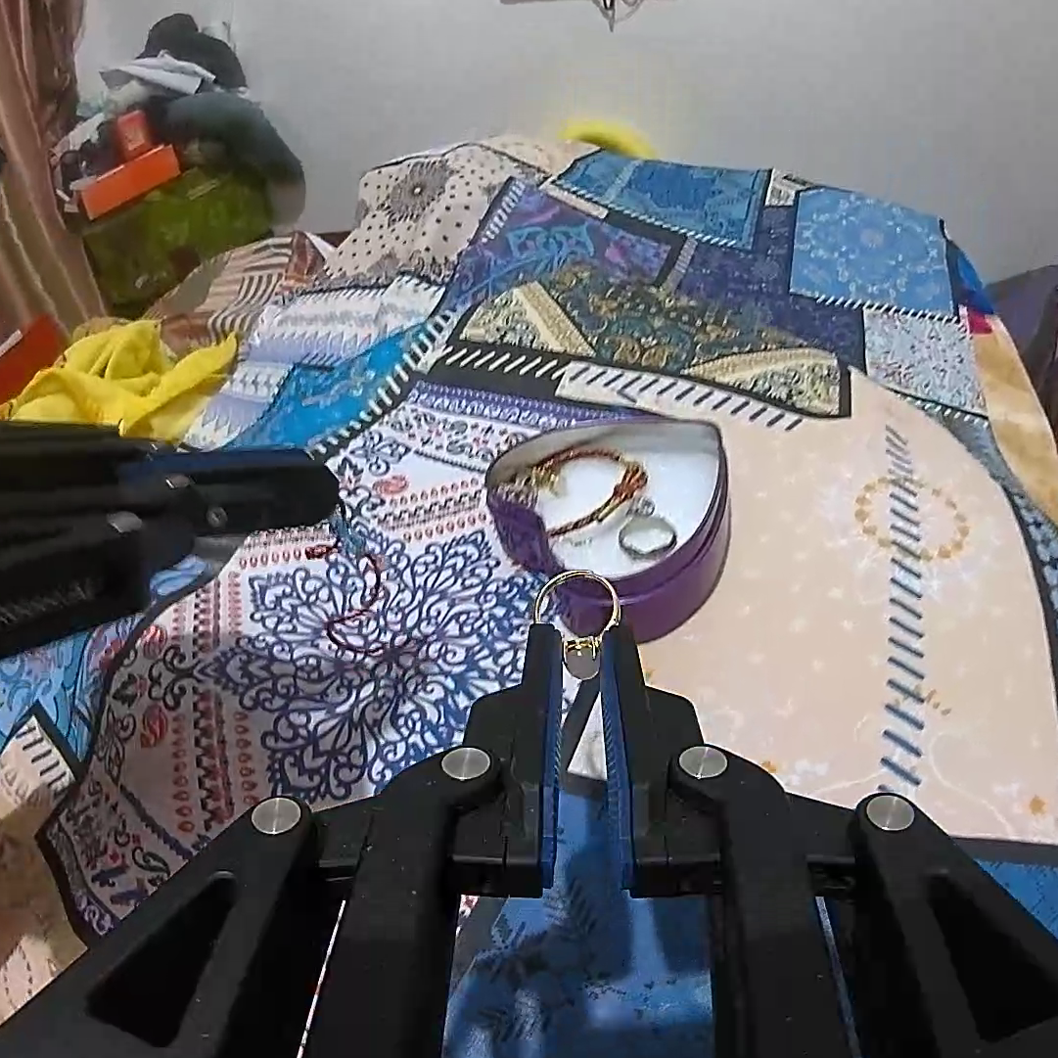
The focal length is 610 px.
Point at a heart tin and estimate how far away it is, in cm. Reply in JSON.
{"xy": [692, 570], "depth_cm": 20.4}
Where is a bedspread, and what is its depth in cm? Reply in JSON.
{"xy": [902, 633], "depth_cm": 19.0}
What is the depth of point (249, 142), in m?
1.304
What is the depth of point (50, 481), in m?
0.117
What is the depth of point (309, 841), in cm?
6.2
